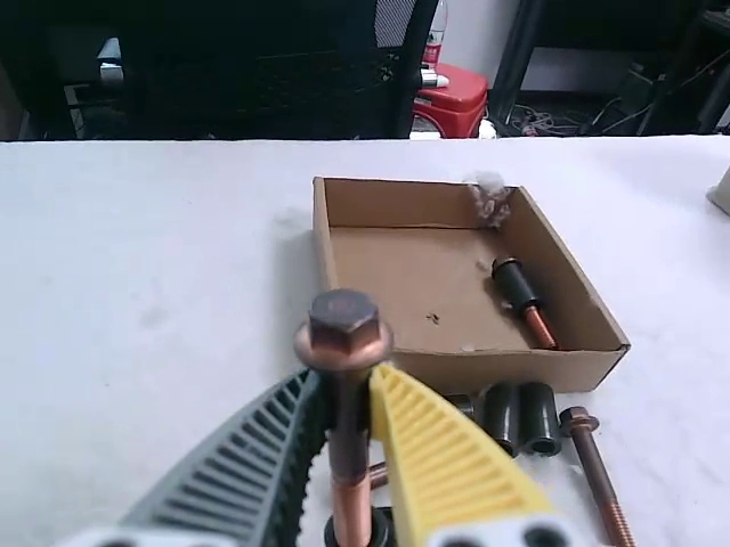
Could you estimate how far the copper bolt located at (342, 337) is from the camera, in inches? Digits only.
4.2

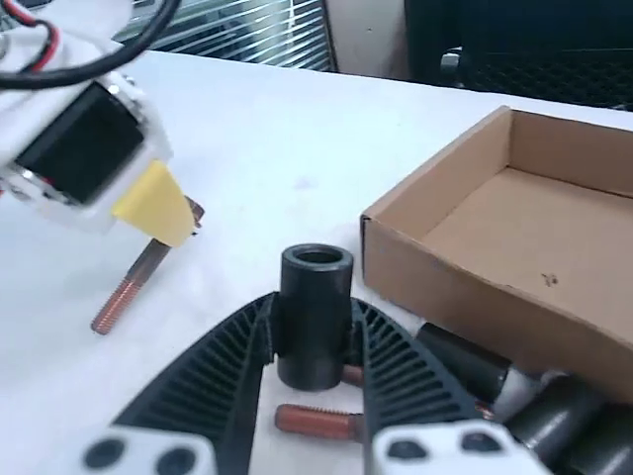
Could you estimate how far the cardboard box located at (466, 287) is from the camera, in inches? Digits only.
7.0

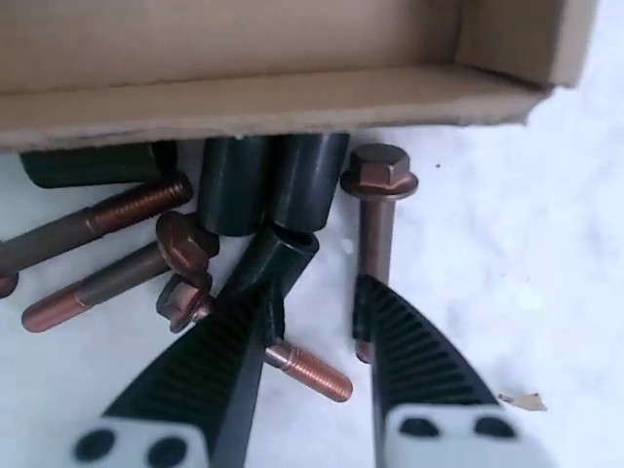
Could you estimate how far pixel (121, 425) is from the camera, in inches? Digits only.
3.0

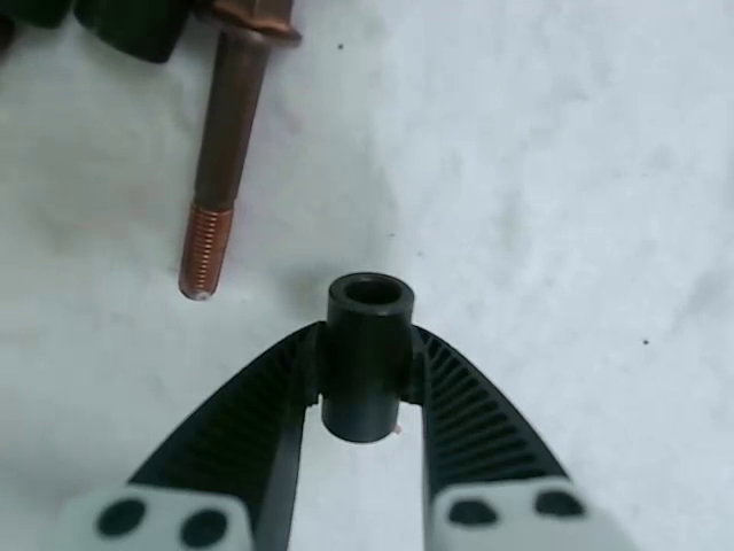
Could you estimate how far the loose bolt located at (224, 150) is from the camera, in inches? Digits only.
4.6

